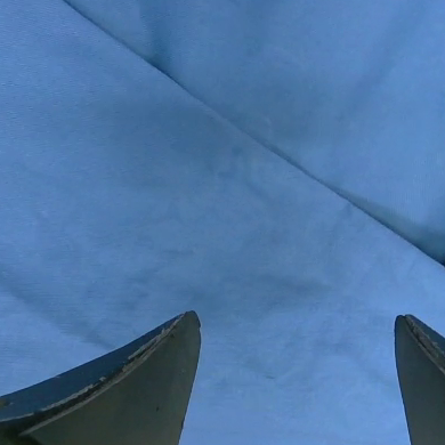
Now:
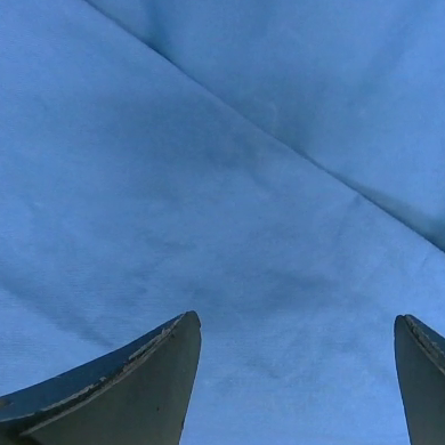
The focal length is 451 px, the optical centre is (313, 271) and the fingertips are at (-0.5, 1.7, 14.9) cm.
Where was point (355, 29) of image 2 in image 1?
[346, 48]
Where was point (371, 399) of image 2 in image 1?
[363, 399]
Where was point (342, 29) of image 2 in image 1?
[334, 48]
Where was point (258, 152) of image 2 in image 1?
[254, 164]
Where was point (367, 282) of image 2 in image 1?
[358, 286]
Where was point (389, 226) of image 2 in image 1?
[378, 233]
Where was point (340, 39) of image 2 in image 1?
[332, 57]
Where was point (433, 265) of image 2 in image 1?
[420, 269]
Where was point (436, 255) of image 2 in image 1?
[423, 260]
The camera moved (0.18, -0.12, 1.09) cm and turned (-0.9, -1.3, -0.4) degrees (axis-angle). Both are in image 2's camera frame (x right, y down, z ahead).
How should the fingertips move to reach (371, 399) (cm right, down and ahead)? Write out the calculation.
In image 1: (363, 399)
Lens distortion: small
Corrected for the turn = (363, 399) rotated by (0.9, 1.3, 0.4) degrees = (372, 392)
Parallax in y = 392 − 399 = -7 px, too small to triangulate
Depth ≈ 26.2 cm
Right of the camera = (x − centre x) × depth ÷ focal length = (371 − 313) × 26.2 ÷ 451 = 3.4 cm
Down from the camera = (y − centre y) × depth ÷ focal length = (399 − 271) × 26.2 ÷ 451 = 7.4 cm
Offset = (right, down, depth) − fingertips = (3.4, 7.4, 26.2) − (-0.5, 1.7, 14.9) = (3.9, 5.7, 11.3) cm
Between the fingers? no
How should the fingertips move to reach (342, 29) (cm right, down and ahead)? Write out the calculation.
In image 1: (334, 48)
Lens distortion: small, but the parallax is too slight for a reliable depth
Depth ≈ 16.6 cm
Right of the camera = (x − centre x) × depth ÷ focal length = (342 − 313) × 16.6 ÷ 451 = 1.1 cm
Down from the camera = (y − centre y) × depth ÷ focal length = (29 − 271) × 16.6 ÷ 451 = -8.9 cm
Offset = (right, down, depth) − fingertips = (1.1, -8.9, 16.6) − (-0.5, 1.7, 14.9) = (1.6, -10.6, 1.7) cm
Between the fingers? no
